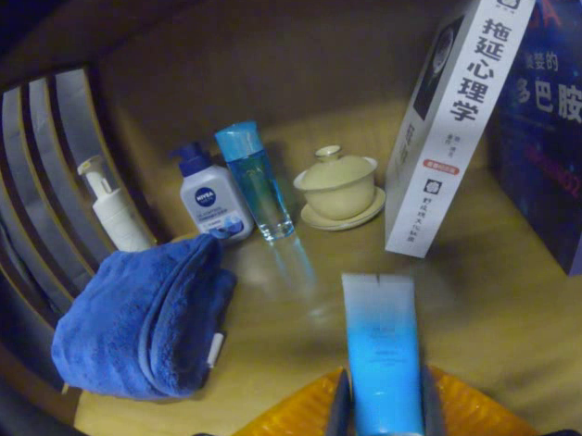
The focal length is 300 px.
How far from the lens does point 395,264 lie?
223mm

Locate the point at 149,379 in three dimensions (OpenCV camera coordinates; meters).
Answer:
(-0.099, 0.105, 0.151)

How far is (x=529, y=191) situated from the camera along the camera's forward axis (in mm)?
196

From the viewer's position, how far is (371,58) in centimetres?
28.4

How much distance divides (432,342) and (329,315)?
0.251ft

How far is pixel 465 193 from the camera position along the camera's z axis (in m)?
0.28

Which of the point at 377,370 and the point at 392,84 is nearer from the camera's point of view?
the point at 377,370

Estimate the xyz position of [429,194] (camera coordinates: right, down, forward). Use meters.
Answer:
(0.091, -0.020, 0.188)

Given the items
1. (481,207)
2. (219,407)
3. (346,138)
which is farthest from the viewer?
(346,138)

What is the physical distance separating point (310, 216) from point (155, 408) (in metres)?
0.25

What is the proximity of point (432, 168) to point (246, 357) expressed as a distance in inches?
7.63

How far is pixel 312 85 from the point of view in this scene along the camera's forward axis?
0.31 m

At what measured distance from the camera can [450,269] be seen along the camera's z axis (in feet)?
0.64

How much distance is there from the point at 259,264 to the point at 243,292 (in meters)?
0.04

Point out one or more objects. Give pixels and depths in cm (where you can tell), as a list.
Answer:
- dark pump cap (193,161): 31.1 cm
- blue tube (382,355): 12.7 cm
- saucer (348,223): 27.8 cm
- white pump bottle (116,209)
- clear blue bottle (257,180)
- folded blue towel (145,319): 18.0 cm

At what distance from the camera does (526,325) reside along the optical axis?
12.6 centimetres

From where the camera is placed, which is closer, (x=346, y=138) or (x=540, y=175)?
(x=540, y=175)

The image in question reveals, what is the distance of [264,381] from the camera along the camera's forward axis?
0.549 feet
